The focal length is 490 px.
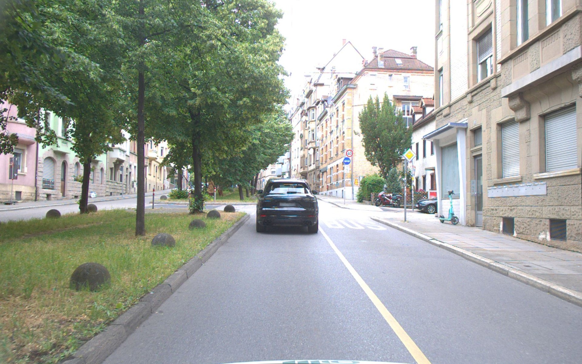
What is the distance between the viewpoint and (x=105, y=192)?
49.6 m

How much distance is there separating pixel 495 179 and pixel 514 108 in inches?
103

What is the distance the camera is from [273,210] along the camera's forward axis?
46.9 feet

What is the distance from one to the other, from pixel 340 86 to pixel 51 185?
3320cm

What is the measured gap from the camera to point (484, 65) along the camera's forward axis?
17676mm

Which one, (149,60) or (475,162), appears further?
(475,162)

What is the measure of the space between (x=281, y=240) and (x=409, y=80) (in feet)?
147

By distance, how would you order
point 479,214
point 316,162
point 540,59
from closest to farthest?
point 540,59 < point 479,214 < point 316,162

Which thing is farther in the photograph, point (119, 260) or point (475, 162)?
point (475, 162)

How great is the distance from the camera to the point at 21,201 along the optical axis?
3397 cm

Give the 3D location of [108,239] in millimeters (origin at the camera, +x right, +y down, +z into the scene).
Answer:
(-4136, 1275, 10821)

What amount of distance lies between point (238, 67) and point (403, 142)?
32239 millimetres

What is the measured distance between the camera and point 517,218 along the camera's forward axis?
14.3m

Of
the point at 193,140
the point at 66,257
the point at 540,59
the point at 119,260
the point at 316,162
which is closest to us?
the point at 119,260

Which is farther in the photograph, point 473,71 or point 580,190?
point 473,71

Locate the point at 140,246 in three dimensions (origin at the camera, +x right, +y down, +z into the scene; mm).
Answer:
(-3188, 1308, 10043)

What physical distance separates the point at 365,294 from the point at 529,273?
360 centimetres

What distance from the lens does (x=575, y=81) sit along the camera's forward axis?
11399 millimetres

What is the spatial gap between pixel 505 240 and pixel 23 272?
11.6m

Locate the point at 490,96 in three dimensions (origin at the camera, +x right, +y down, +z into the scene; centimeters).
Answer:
(644, -260, 1621)

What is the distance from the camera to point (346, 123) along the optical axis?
54.0 metres

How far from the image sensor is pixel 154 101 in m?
17.3

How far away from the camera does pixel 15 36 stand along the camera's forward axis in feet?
19.3
